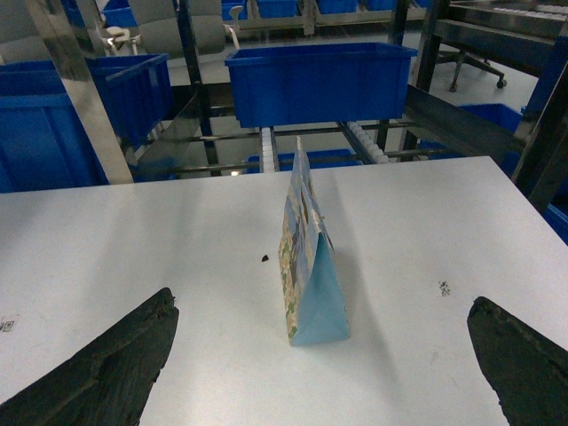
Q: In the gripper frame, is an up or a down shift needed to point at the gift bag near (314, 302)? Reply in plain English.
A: Go down.
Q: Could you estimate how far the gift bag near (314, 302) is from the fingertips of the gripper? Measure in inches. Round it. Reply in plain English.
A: Something like 8 inches.
